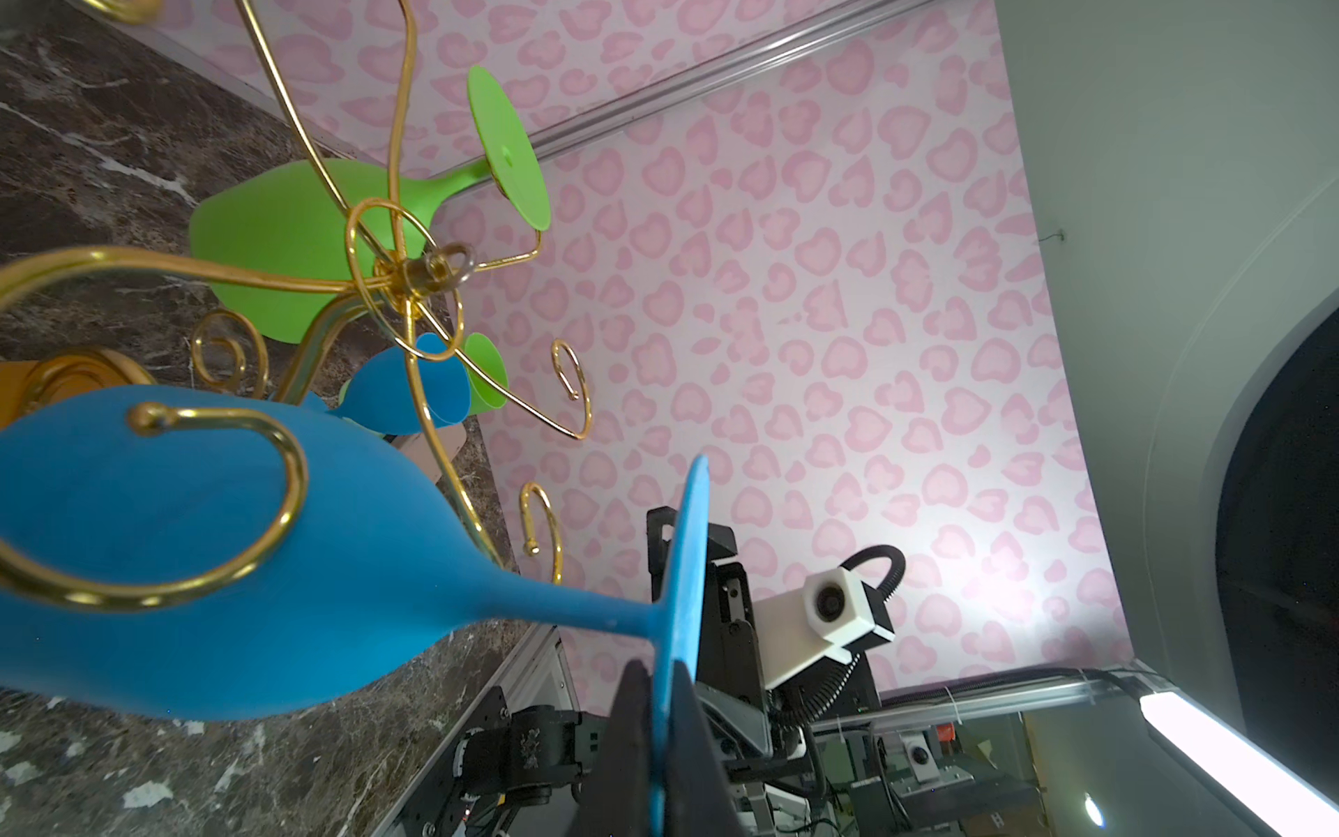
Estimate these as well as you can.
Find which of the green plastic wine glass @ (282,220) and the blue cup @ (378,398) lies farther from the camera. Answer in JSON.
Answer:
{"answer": "blue cup"}
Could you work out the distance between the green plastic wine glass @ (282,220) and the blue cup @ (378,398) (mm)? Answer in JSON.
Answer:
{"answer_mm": 216}
